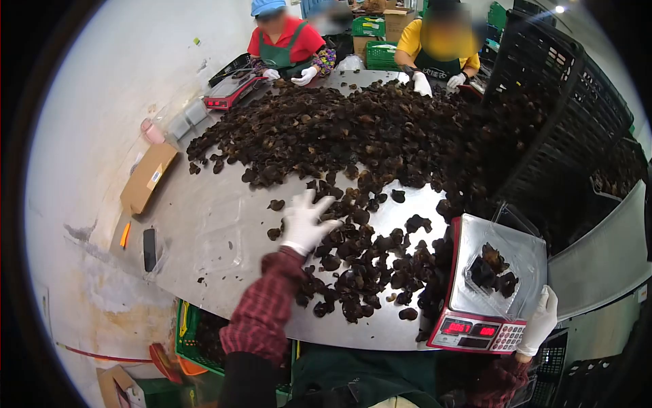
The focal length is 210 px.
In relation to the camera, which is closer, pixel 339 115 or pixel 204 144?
pixel 339 115

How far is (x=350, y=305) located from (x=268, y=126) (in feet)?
2.014

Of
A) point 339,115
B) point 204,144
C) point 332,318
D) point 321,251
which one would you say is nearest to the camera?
point 332,318

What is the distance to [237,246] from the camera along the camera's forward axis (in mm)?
542

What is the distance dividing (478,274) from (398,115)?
1.723ft

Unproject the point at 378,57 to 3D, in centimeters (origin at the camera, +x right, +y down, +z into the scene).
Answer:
(39.6, -182.3, 190.3)

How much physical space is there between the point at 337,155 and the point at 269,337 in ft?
1.768

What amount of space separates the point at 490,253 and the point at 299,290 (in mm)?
429

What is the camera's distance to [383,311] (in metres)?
0.447

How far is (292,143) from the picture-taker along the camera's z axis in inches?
25.46

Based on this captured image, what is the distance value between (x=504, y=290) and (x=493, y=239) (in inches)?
4.76

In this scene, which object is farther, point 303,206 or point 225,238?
point 225,238

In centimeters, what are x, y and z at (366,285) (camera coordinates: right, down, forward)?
(5.1, 16.1, 45.6)

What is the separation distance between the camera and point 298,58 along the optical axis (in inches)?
39.32

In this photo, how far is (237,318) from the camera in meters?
0.310

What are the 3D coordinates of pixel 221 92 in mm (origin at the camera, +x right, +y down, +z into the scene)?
(-702, -699, 885)

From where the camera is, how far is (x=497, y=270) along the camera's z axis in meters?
0.351

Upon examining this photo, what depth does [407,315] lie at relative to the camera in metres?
0.424

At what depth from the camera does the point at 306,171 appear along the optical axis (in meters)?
0.633

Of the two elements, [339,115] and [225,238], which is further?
[339,115]

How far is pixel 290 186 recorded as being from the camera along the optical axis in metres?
0.649

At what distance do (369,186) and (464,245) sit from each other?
1.021 feet

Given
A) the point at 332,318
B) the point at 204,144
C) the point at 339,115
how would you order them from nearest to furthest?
the point at 332,318
the point at 339,115
the point at 204,144
